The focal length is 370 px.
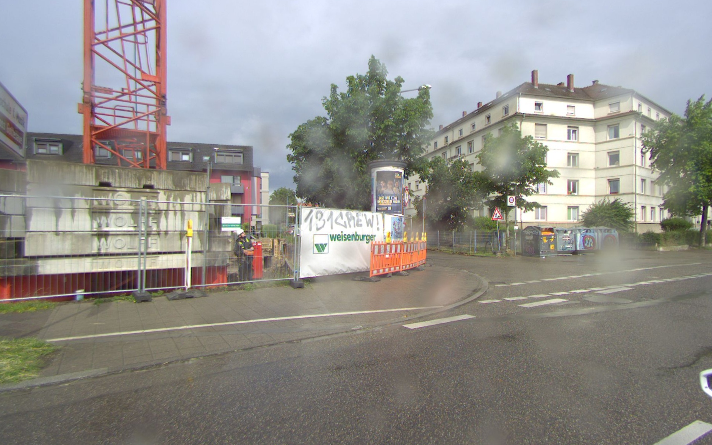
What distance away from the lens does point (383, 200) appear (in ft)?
49.1

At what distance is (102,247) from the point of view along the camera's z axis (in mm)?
8975

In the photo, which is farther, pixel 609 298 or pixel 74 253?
pixel 74 253

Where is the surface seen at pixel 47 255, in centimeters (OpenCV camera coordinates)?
(-698, 73, 846)

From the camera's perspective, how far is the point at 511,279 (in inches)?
432

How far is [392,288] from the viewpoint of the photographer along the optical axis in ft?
39.8

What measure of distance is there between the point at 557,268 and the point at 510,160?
12378 millimetres

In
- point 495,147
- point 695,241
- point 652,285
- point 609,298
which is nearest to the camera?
point 609,298

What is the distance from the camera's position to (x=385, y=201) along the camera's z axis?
15.0 m

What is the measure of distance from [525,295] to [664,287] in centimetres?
376

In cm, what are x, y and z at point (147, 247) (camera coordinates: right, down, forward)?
(-526, 61, 946)

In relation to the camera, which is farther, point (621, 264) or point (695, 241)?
point (695, 241)

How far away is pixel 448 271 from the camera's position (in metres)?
12.8

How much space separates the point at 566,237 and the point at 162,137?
21.8m

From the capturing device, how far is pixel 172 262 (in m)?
9.80

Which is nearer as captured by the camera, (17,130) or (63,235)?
(17,130)

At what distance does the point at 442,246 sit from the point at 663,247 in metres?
14.4

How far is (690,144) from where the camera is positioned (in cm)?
2674

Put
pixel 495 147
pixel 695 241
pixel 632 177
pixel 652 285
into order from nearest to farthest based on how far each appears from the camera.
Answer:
pixel 652 285
pixel 495 147
pixel 695 241
pixel 632 177

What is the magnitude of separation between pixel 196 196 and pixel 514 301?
8206mm

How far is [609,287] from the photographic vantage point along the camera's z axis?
9109mm

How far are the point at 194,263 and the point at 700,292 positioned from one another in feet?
40.5

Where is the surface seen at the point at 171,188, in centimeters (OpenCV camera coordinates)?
(-481, -85, 974)
